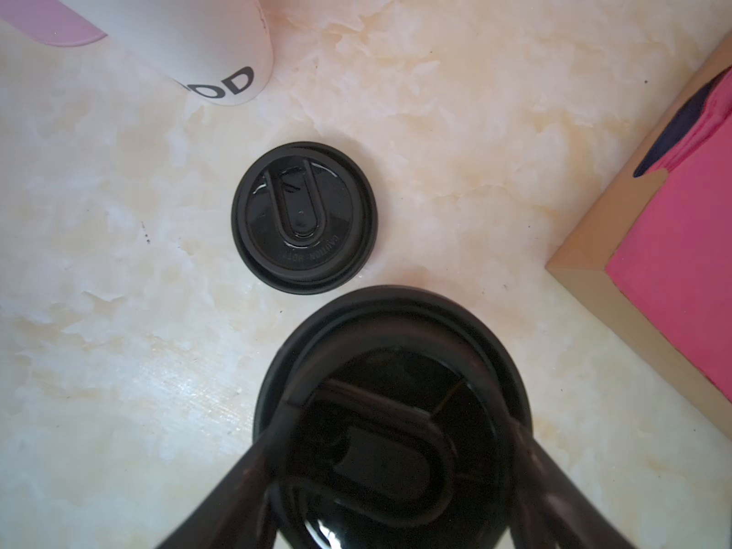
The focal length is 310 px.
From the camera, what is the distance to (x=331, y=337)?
9.1cm

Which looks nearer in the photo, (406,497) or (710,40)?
(406,497)

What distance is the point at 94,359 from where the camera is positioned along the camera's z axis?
0.223 m

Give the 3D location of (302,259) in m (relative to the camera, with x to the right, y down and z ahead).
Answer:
(-0.036, -0.009, 0.181)

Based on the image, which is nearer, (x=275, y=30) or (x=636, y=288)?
(x=636, y=288)

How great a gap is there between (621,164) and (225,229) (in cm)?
27.2

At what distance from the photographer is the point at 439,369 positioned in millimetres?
85

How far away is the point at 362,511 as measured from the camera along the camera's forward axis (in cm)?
8.5

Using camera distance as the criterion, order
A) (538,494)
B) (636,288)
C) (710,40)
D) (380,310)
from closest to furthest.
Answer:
(538,494)
(380,310)
(636,288)
(710,40)

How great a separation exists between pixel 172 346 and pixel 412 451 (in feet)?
0.638

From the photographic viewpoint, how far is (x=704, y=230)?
0.468ft

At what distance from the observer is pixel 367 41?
20.2cm

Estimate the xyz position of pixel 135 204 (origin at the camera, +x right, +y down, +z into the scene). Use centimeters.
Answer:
(-15.2, -4.4, 21.7)

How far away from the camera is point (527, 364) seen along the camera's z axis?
0.202 meters

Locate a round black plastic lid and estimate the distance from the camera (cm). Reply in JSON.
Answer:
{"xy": [390, 322], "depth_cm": 8.8}

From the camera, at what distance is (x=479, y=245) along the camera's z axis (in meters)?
0.202

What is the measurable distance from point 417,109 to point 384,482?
19.8 cm

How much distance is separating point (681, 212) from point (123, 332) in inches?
13.29
